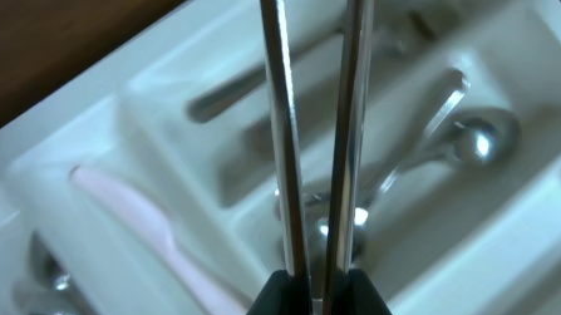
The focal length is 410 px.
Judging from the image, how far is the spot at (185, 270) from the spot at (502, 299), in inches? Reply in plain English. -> Approximately 9.0 inches.
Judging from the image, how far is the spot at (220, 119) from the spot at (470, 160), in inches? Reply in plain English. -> Approximately 7.2 inches.
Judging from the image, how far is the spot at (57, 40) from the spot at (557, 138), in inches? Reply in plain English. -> Approximately 14.1 inches.
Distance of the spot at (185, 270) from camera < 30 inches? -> yes
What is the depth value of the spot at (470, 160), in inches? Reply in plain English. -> 11.3 inches or so.
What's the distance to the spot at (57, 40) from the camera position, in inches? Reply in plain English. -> About 12.0 inches.
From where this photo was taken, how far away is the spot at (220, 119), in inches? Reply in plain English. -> 11.6 inches, roughly.
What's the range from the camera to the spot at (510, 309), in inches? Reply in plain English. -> Roughly 11.1 inches from the viewpoint.
